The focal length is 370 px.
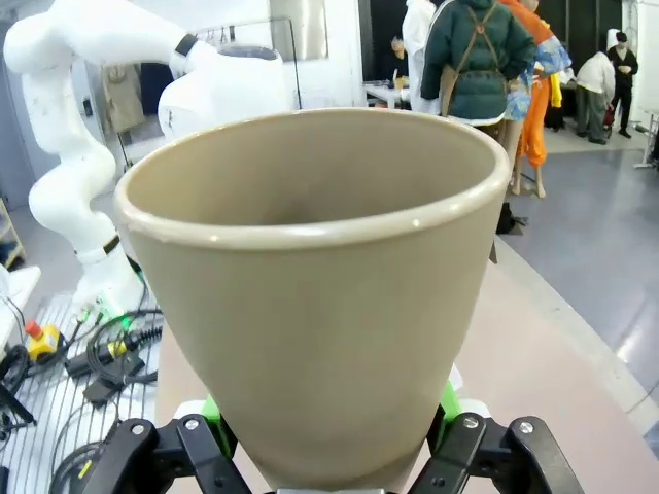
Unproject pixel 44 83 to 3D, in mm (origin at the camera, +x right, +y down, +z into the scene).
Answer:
(-521, -323, 483)

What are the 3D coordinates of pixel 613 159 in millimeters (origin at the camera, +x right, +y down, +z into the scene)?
(3079, -1120, 3183)

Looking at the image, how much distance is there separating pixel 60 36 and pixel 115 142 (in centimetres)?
338.0

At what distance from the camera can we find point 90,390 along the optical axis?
613 mm

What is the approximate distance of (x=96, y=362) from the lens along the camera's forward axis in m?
0.64

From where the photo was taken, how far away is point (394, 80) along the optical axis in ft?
8.99

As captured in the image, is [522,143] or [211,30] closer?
[522,143]

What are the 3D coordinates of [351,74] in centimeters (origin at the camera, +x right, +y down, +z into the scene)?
(20.7, -192.7, 355.3)

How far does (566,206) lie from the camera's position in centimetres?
239.7

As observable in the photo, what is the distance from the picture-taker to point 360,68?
3546 mm

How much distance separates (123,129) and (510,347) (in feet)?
12.03

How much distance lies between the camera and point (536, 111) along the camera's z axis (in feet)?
7.00

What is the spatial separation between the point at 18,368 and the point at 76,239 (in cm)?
34.4

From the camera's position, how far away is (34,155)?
294.9cm

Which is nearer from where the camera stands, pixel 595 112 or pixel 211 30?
pixel 211 30

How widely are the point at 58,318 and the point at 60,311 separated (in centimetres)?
3.4

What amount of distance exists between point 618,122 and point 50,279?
21.986 ft

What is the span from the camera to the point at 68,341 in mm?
709

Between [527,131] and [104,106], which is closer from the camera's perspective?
[527,131]

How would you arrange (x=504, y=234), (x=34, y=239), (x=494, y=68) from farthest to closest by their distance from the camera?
(x=34, y=239) → (x=504, y=234) → (x=494, y=68)

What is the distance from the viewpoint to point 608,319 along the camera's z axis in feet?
4.95

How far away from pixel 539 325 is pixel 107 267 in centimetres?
84.9

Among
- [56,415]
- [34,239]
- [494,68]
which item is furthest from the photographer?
[34,239]
